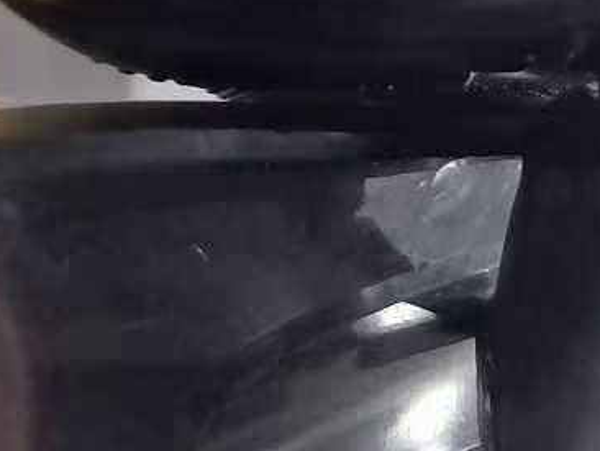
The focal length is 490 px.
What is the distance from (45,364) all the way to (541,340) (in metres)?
0.058

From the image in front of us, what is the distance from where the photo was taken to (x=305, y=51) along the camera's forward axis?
0.056 meters

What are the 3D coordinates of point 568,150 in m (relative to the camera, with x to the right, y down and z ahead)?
(0.029, -0.008, 0.048)

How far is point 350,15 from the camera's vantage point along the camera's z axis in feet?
0.159

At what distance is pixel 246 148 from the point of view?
7.2 cm

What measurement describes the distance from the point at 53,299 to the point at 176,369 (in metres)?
0.019

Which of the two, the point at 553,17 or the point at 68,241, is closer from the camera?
the point at 553,17

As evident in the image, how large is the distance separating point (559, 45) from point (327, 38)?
0.025m

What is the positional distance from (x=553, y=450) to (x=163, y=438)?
54 millimetres

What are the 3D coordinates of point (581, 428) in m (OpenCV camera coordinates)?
(0.033, 0.024, 0.054)

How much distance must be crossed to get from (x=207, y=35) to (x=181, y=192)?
0.021m

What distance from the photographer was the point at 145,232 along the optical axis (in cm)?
6.7

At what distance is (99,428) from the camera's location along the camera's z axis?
7.1cm

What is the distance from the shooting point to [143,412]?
7.3 cm

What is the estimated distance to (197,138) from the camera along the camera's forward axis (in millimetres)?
68

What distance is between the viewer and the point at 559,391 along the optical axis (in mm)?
53

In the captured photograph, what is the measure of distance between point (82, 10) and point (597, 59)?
0.185 ft

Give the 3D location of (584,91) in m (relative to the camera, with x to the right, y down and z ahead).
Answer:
(0.033, -0.016, 0.051)

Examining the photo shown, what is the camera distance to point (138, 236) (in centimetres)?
6.7
